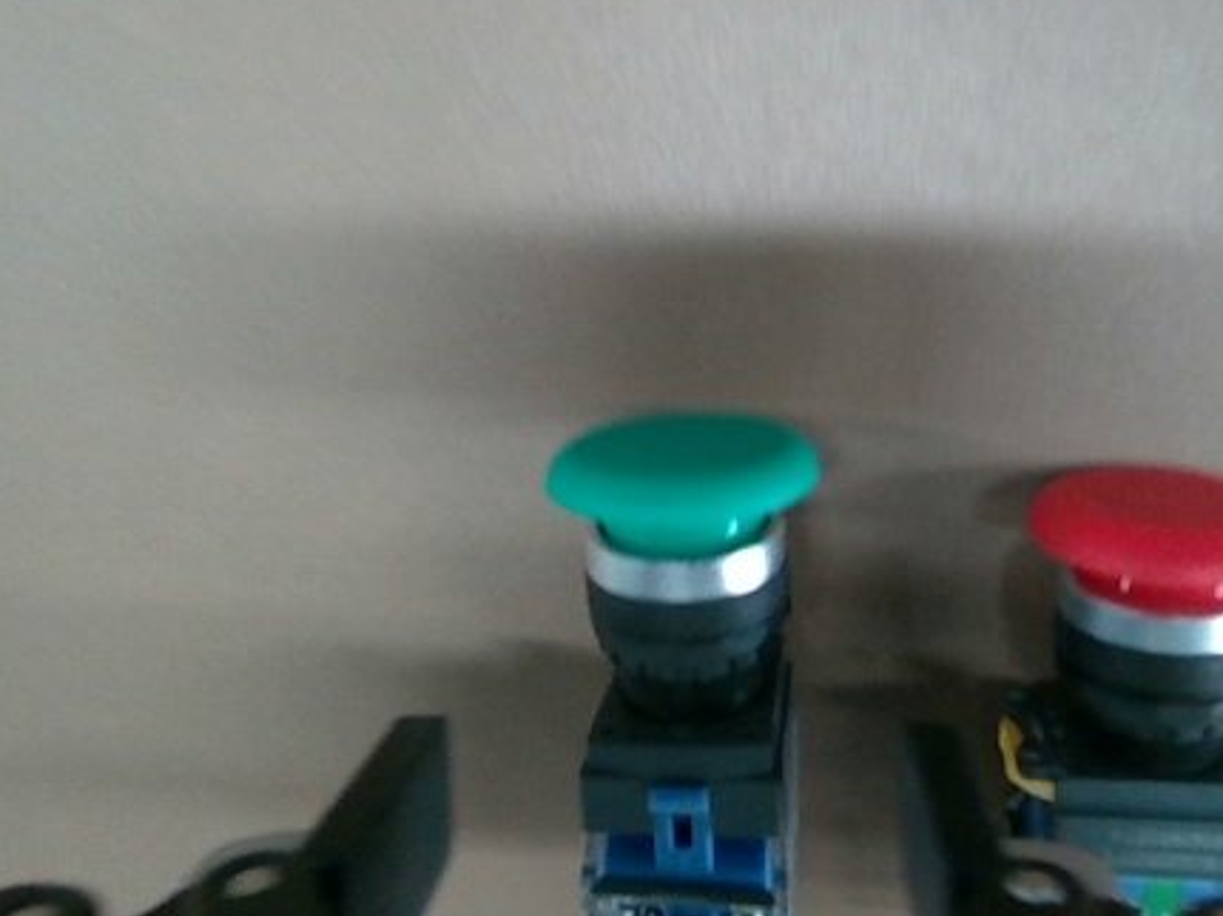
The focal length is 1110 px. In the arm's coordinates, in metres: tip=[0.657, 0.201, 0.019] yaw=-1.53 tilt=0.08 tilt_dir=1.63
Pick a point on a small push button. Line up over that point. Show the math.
Small push button: at (684, 684)
Spot straight below the gripper: (682, 774)
Offset right in the picture ~ 0.002 m
Offset up in the picture ~ 0.017 m
Picture right, in the arm's axes = (cos(yaw), sin(yaw)) = (cos(-1.53), sin(-1.53)) = (0.041, -0.999)
Picture up, in the arm's axes = (-sin(yaw), cos(yaw)) = (0.999, 0.041)
Move = offset right * picture right + offset up * picture up = 0.002 * (0.041, -0.999) + 0.017 * (0.999, 0.041) = (0.017, -0.001) m
Target = tip + move = (0.657, 0.201) + (0.017, -0.001) = (0.674, 0.200) m
Length of the move = sqrt(0.017**2 + (-0.001)**2) = 0.017 m
Lined up to begin with (within 0.02 m)? 0.017 < 0.02, so yes
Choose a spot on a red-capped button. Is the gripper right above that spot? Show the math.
Red-capped button: at (1170, 667)
Spot straight below the gripper: (682, 774)
Offset right in the picture ~ 0.070 m
Offset up in the picture ~ 0.019 m
Picture right, in the arm's axes = (cos(yaw), sin(yaw)) = (cos(-1.53), sin(-1.53)) = (0.041, -0.999)
Picture up, in the arm's axes = (-sin(yaw), cos(yaw)) = (0.999, 0.041)
Move = offset right * picture right + offset up * picture up = 0.070 * (0.041, -0.999) + 0.019 * (0.999, 0.041) = (0.022, -0.069) m
Target = tip + move = (0.657, 0.201) + (0.022, -0.069) = (0.679, 0.132) m
Length of the move = sqrt(0.022**2 + (-0.069)**2) = 0.072 m
Lined up (within 0.02 m)? 0.072 >= 0.02, so no
